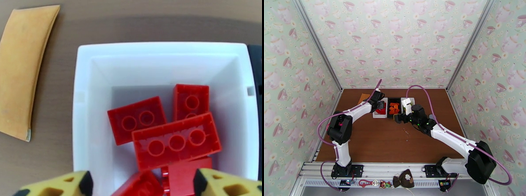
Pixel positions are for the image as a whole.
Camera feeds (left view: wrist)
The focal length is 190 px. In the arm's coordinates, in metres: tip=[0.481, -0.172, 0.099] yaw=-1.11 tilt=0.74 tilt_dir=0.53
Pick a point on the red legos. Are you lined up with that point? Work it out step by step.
Red legos: at (176, 141)
Going straight down, the gripper lands at: (144, 172)
Offset right in the image ≈ 0.023 m
Offset up in the image ≈ 0.021 m
Image right, in the arm's axes = (cos(yaw), sin(yaw)) = (cos(-1.11), sin(-1.11)) = (0.445, -0.896)
Image up, in the arm's axes = (-sin(yaw), cos(yaw)) = (0.896, 0.445)
Move = offset right · image right + offset up · image up = 0.023 · (0.445, -0.896) + 0.021 · (0.896, 0.445) = (0.029, -0.011) m
Target = tip + move = (0.481, -0.172) + (0.029, -0.011) = (0.510, -0.183) m
Distance to move = √(0.029² + (-0.011)²) = 0.031 m
Lined up (within 0.02 m)? 0.031 ≥ 0.02, so no
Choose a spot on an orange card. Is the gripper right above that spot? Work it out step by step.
Orange card: at (20, 69)
Going straight down, the gripper lands at: (144, 172)
Offset right in the image ≈ -0.145 m
Offset up in the image ≈ 0.094 m
Image right, in the arm's axes = (cos(yaw), sin(yaw)) = (cos(-1.11), sin(-1.11)) = (0.445, -0.896)
Image up, in the arm's axes = (-sin(yaw), cos(yaw)) = (0.896, 0.445)
Move = offset right · image right + offset up · image up = -0.145 · (0.445, -0.896) + 0.094 · (0.896, 0.445) = (0.020, 0.172) m
Target = tip + move = (0.481, -0.172) + (0.020, 0.172) = (0.501, 0.000) m
Distance to move = √(0.020² + 0.172²) = 0.173 m
Lined up (within 0.02 m)? 0.173 ≥ 0.02, so no
